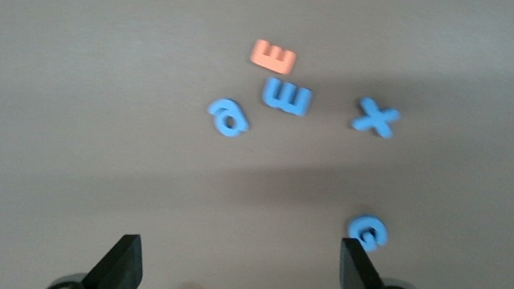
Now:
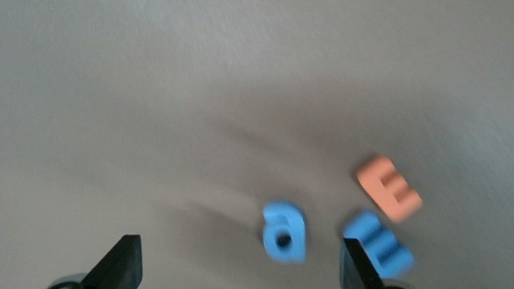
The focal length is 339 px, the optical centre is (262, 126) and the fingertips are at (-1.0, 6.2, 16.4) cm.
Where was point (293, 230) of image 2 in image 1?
[232, 113]
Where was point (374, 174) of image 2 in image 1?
[258, 51]
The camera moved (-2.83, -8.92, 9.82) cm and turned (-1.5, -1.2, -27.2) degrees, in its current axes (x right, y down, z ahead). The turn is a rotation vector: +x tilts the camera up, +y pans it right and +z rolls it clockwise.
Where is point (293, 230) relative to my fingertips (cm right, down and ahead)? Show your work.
In image 1: (232, 113)
Lens distortion: small
Without the rotation = (232, 113) rotated by (1.5, 1.2, 27.2) degrees = (250, 94)
Shift in y = 94 − 230 = -136 px
Pixels from centre = 94 − 126 = -32 px
Depth = (focal length × move down − pixels from centre × move ahead) / shift = (339 × (-8.92) − (-32) × 9.82) / (-136) = (-3023.88 − (-314.24)) / (-136) = -2709.64 / (-136) = 19.9 cm
Right of the camera = (x − centre x) × depth / focal length = (293 − 262) × 19.9 / 339 = 1.8 cm
Down from the camera = (y − centre y) × depth / focal length = (230 − 126) × 19.9 / 339 = 6.1 cm
Offset = (right, down, depth) − fingertips = (1.8, 6.1, 19.9) − (-1.0, 6.2, 16.4) = (2.8, -0.1, 3.5) cm
Between the fingers? no
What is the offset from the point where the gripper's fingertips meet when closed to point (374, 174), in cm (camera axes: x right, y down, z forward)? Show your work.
In image 1: (258, 51)
Lens distortion: small
Without the rotation = (258, 51) rotated by (1.5, 1.2, 27.2) degrees = (302, 50)
Shift in y = 50 − 174 = -124 px
Pixels from centre = 50 − 126 = -76 px
Depth = (focal length × move down − pixels from centre × move ahead) / shift = (339 × (-8.92) − (-76) × 9.82) / (-124) = (-3023.88 − (-746.32)) / (-124) = -2277.56 / (-124) = 18.4 cm
Right of the camera = (x − centre x) × depth / focal length = (374 − 262) × 18.4 / 339 = 6.1 cm
Down from the camera = (y − centre y) × depth / focal length = (174 − 126) × 18.4 / 339 = 2.6 cm
Offset = (right, down, depth) − fingertips = (6.1, 2.6, 18.4) − (-1.0, 6.2, 16.4) = (7.1, -3.6, 2.0) cm
Between the fingers? no
